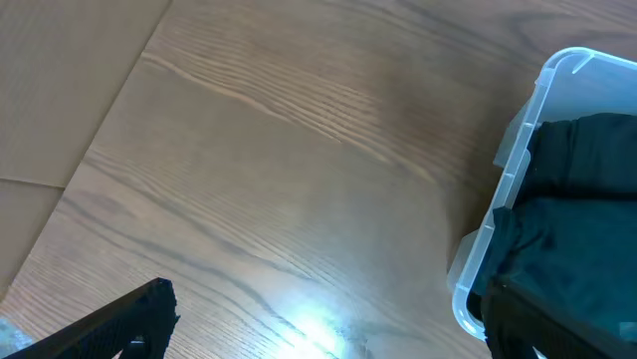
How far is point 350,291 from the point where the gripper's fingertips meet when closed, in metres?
0.342

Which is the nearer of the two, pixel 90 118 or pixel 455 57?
pixel 455 57

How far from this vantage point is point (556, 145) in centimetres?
32.2

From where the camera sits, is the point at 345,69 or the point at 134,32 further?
the point at 134,32

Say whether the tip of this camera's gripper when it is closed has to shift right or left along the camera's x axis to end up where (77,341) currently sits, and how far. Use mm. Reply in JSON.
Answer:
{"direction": "left", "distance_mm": 48}

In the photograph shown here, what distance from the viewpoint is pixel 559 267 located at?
275mm

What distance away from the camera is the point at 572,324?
0.206 feet

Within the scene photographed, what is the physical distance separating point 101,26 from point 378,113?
1.417ft

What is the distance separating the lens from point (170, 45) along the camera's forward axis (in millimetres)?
531

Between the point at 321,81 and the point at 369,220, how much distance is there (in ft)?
0.703

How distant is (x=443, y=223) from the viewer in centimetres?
41.5

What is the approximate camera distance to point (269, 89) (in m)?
0.488

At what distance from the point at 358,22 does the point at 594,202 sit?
37.6 centimetres

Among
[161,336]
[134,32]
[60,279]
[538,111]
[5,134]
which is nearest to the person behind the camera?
[161,336]

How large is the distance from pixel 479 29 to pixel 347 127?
0.763ft

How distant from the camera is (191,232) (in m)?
0.466

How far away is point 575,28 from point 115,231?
0.716 m

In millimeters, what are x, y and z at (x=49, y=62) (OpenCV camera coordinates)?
(-373, -161, 439)

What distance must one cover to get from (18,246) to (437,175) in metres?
0.638

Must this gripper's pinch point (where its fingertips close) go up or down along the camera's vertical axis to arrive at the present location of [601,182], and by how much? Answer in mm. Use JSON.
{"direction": "up", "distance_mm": 31}

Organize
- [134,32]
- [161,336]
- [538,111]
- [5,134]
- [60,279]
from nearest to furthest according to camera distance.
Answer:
[161,336] < [538,111] < [5,134] < [60,279] < [134,32]

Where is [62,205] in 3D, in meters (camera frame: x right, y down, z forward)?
(-0.410, 0.041, 0.507)

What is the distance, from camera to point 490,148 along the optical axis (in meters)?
0.422

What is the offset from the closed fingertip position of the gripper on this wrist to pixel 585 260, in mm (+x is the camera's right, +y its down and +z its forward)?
(223, 34, 173)

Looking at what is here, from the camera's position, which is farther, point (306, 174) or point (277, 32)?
point (277, 32)

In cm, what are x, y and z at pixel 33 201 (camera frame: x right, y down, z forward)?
(-44.2, 3.4, 49.2)

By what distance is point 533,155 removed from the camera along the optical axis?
1.079 feet
